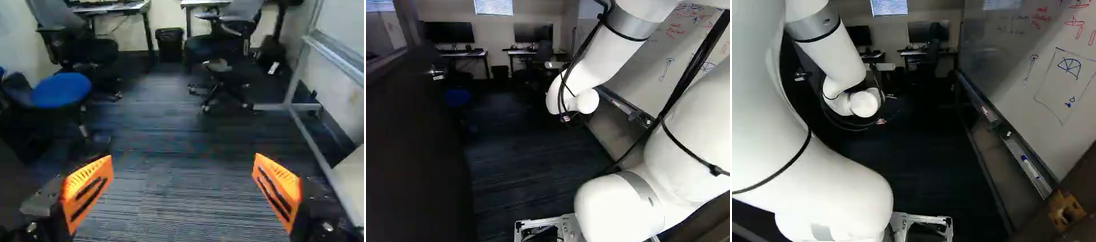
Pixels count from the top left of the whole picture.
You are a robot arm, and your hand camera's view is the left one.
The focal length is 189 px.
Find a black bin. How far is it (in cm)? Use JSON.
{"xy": [170, 46], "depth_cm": 247.8}
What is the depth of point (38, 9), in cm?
149.8
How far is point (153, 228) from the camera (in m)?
0.972
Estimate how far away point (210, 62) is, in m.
1.552
